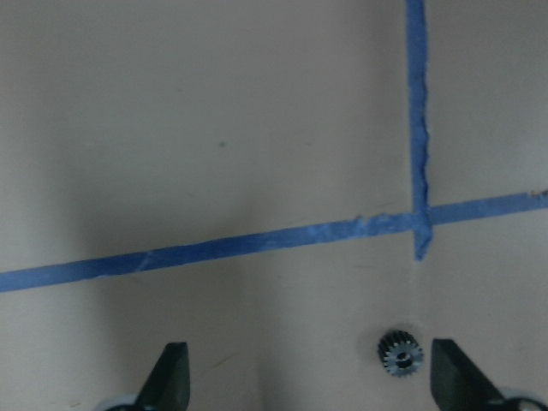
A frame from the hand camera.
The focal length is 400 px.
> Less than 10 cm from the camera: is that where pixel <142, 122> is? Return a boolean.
false
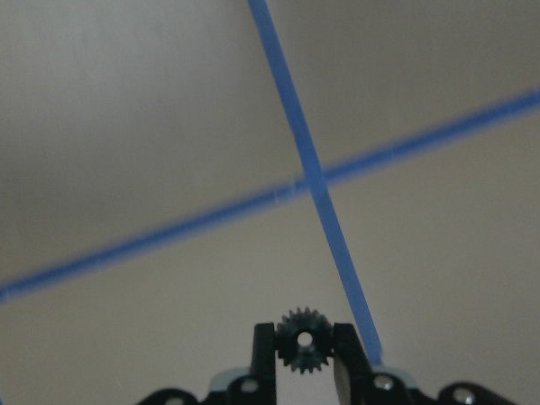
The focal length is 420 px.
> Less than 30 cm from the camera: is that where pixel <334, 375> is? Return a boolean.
true
